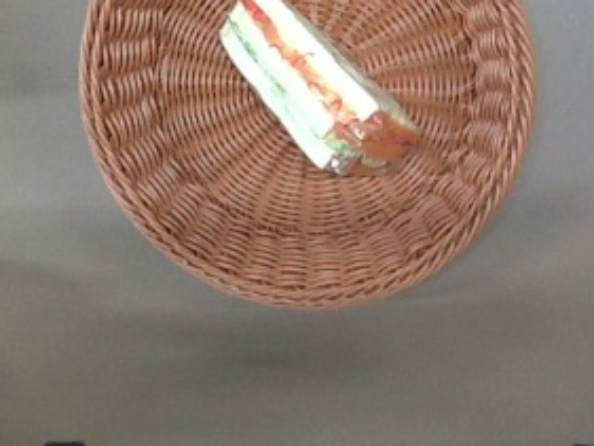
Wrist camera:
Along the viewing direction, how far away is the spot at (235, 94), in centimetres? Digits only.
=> 57.3
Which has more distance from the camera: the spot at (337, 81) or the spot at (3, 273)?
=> spot at (3, 273)
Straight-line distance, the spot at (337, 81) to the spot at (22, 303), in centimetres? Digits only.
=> 32.1
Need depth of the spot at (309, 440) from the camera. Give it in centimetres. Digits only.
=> 64.4
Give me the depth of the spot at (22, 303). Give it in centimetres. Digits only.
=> 64.5
